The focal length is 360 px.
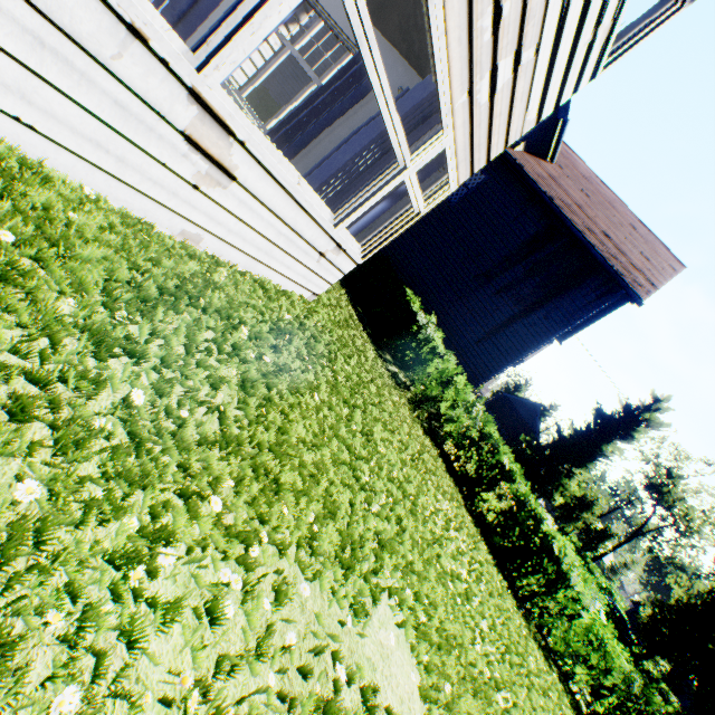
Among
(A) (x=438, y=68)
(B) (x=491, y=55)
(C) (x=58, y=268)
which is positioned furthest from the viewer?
(B) (x=491, y=55)

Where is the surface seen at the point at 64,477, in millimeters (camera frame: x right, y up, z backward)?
(-1055, -432, -1286)

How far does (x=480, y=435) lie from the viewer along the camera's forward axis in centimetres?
899

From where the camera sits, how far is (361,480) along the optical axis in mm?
3648

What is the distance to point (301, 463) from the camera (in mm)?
2852

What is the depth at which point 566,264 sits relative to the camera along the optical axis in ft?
39.9

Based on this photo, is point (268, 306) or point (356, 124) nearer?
point (268, 306)

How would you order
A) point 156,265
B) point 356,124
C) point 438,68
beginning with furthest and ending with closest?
point 356,124 → point 438,68 → point 156,265

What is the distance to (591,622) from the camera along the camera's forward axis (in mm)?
7922

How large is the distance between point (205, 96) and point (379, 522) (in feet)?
12.0

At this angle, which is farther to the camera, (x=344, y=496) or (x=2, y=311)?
(x=344, y=496)

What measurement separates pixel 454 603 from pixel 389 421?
2.61 meters

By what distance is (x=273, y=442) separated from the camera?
8.63 feet

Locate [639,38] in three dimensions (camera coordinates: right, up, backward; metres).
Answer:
(3.24, 3.66, -4.11)

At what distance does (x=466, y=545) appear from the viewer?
626 cm

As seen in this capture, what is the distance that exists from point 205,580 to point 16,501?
2.69ft

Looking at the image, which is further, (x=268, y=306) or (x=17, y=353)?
(x=268, y=306)

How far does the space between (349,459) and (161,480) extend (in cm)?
214

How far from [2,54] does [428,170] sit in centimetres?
386

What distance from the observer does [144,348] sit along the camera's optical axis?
6.24 ft

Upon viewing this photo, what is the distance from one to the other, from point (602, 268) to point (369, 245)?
10.4 m

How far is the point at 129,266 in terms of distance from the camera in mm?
2143

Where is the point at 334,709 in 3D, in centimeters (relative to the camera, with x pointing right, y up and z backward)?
(-12, -182, -184)
